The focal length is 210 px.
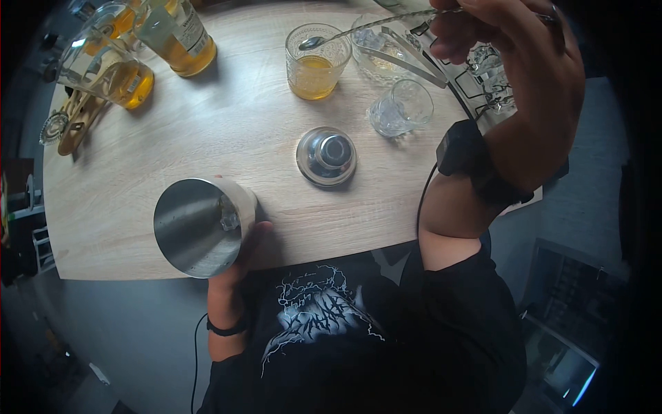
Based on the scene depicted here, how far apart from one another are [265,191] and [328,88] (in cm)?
17.8

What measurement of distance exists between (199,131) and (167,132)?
63 mm

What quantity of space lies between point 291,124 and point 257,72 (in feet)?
0.359

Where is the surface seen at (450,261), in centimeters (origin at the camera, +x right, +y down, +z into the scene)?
(17.8, 6.0, 22.6)

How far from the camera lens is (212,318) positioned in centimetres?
29.2

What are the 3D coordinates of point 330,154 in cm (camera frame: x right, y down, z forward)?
(2.0, -6.6, 22.8)

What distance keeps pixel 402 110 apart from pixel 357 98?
7.7 centimetres

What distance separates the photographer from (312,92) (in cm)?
26.4

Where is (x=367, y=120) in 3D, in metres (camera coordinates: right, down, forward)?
(0.088, -0.148, 0.305)

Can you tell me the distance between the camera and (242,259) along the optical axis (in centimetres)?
25.4

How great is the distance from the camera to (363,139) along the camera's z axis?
30.9 centimetres

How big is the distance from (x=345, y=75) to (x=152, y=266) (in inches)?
18.64

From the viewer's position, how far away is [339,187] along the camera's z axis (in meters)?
0.316

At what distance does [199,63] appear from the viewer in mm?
246

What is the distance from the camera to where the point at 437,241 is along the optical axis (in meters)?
0.260

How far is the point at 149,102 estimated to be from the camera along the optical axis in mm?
256

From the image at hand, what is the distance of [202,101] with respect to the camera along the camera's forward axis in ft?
0.897
